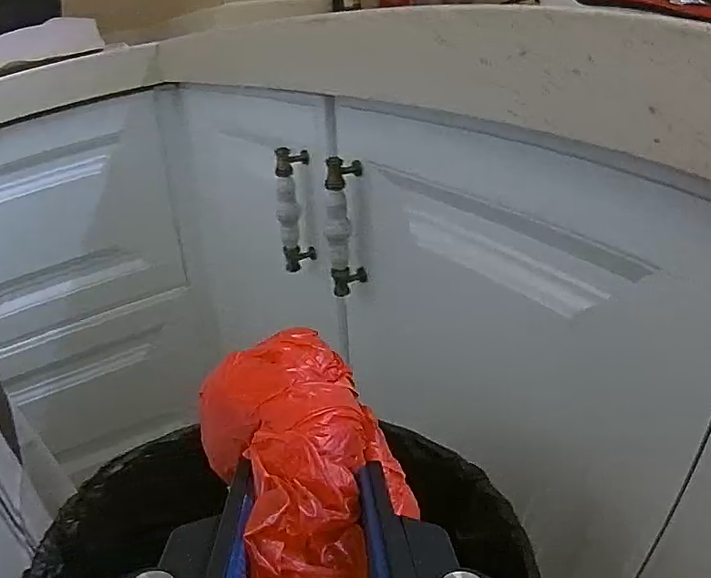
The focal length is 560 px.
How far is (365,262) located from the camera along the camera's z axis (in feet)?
1.536

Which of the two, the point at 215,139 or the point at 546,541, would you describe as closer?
the point at 546,541

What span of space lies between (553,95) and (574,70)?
1.8 centimetres

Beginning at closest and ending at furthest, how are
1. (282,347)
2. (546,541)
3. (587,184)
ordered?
1. (282,347)
2. (587,184)
3. (546,541)

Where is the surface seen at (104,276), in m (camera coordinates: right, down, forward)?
(-0.369, -0.023, 0.774)

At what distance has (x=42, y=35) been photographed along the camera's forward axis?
70.9 centimetres

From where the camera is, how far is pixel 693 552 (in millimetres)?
251

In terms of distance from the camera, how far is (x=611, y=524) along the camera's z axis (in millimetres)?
304

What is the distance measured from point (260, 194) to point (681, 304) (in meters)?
0.461

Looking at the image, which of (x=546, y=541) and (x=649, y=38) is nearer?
(x=649, y=38)

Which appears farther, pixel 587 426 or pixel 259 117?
pixel 259 117

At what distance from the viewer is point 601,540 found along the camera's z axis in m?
0.314

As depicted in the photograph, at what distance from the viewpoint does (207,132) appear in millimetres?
683

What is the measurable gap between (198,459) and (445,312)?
0.652ft

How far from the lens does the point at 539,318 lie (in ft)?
1.061

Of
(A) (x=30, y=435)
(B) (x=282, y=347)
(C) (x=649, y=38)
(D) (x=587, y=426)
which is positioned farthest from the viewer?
(A) (x=30, y=435)

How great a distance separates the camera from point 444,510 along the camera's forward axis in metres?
0.319

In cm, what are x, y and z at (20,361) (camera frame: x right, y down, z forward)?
(-50.4, 10.1, 73.5)

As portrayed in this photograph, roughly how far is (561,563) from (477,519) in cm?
11.4

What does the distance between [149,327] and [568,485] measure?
0.697m

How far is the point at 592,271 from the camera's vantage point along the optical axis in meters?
0.281

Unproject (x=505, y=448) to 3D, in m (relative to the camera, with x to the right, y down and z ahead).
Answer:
(0.108, 0.110, 0.378)

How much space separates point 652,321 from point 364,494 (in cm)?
21.6
